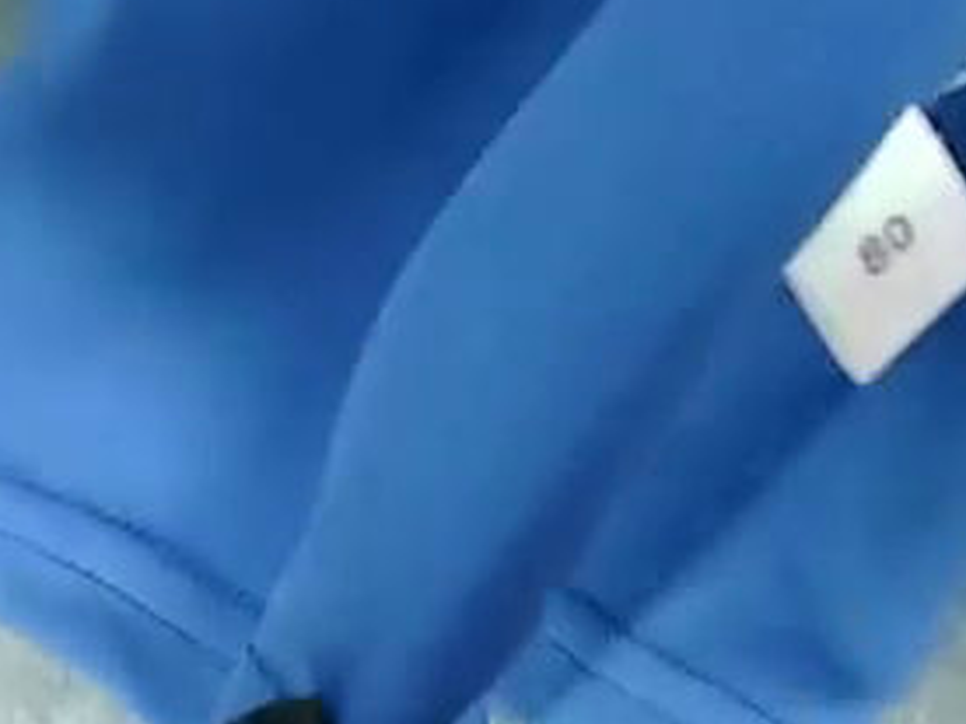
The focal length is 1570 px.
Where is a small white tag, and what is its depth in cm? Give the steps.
Location: (897, 250)
Edge pixels: (814, 323), (960, 177)
Apparent size = sqrt((960 - 814)^2 + (323 - 177)^2) = 206 px
Physical size: about 2.3 cm
Distance = focal length * physical size / apparent size = 1570 * 2.3 / 206 = 17.5 cm
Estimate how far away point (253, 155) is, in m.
0.188
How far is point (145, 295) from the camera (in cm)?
19.3
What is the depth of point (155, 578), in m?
0.205
